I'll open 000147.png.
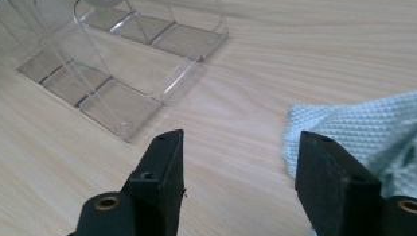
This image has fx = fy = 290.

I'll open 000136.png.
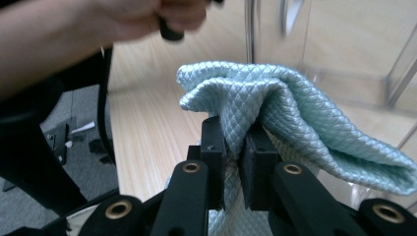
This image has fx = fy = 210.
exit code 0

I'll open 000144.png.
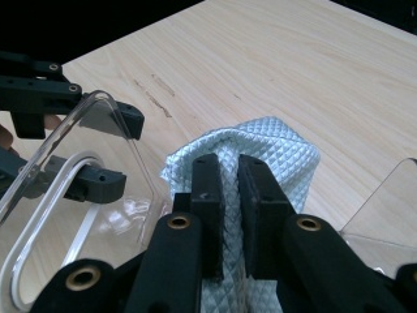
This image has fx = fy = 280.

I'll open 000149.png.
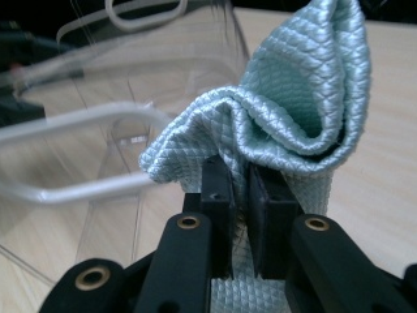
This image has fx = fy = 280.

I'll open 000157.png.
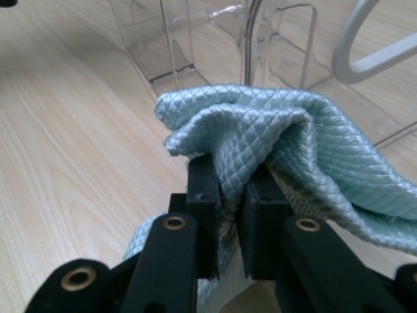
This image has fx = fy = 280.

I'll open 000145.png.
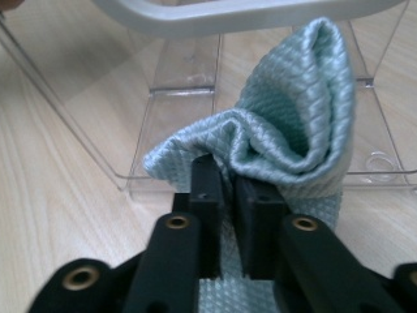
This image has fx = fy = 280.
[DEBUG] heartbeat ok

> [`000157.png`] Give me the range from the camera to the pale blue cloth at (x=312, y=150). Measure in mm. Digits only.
88
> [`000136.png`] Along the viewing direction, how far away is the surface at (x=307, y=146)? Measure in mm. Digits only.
89
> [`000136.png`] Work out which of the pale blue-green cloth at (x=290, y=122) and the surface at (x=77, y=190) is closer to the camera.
pale blue-green cloth at (x=290, y=122)
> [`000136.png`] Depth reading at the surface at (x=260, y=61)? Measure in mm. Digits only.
260
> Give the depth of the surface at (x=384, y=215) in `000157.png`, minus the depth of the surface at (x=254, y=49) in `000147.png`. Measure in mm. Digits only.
-172
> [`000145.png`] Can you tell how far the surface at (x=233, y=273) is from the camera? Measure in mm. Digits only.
87
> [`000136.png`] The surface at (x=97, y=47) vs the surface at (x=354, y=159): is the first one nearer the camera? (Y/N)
N
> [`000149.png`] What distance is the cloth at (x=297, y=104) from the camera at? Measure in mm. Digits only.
81
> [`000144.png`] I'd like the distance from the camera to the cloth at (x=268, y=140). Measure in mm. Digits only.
123
